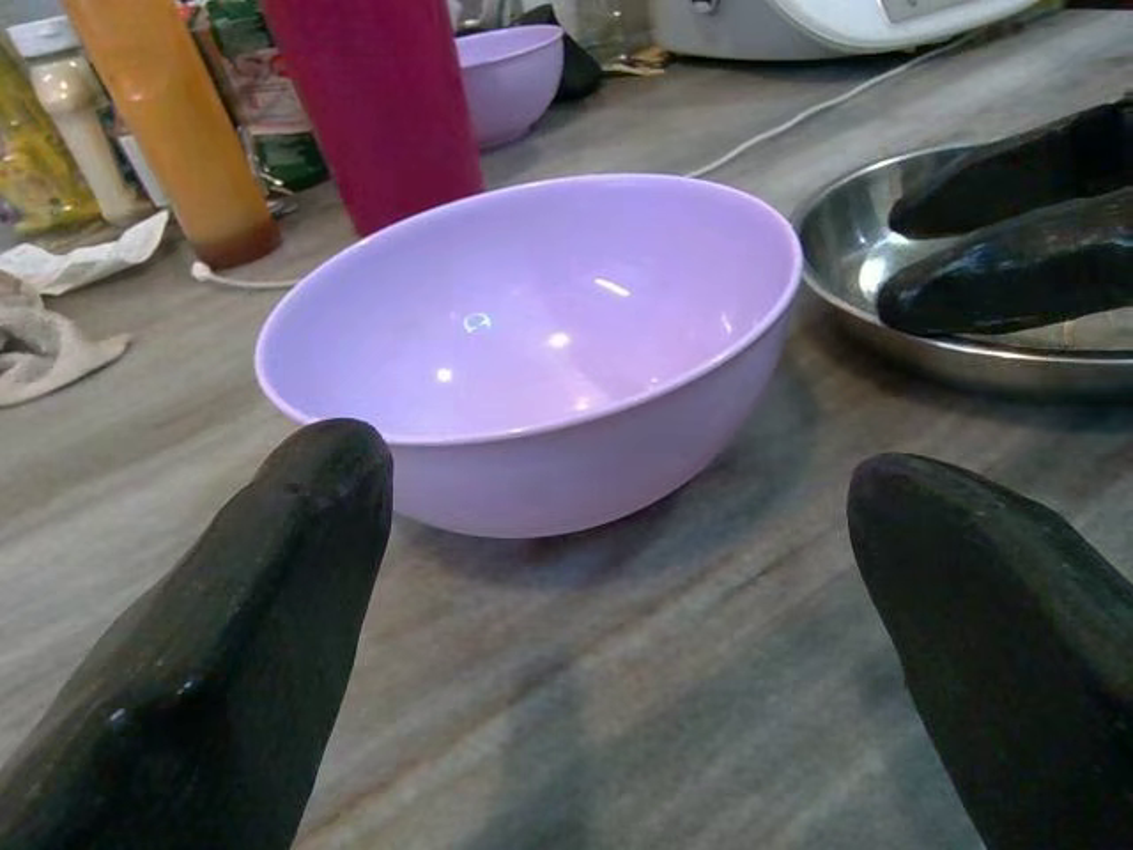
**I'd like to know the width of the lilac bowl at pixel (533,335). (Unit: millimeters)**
113 millimeters or so.

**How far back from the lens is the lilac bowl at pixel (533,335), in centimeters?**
Close to 25.5 centimeters.

